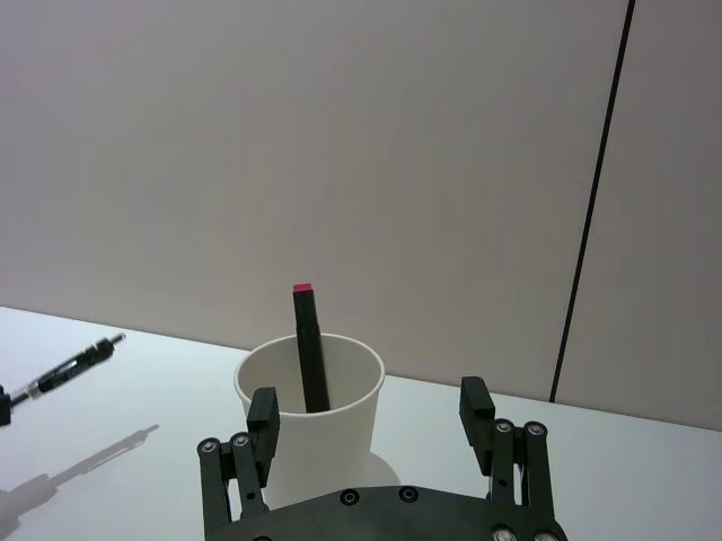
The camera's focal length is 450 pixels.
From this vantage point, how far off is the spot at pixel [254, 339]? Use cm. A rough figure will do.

49 cm

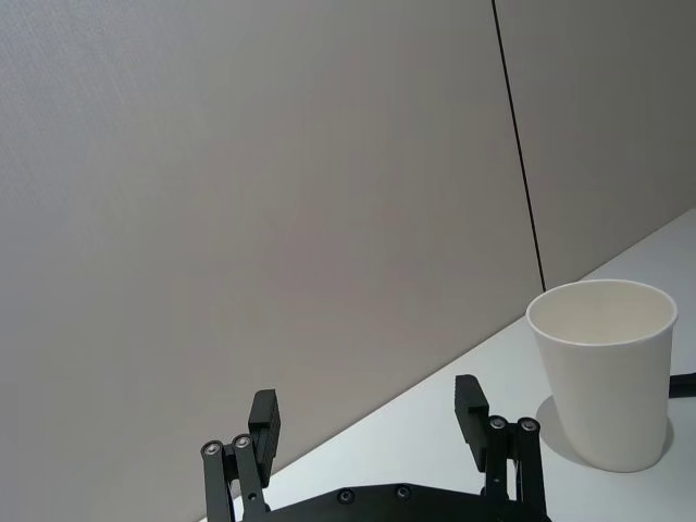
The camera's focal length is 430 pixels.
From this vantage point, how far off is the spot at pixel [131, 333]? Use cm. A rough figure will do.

32 cm

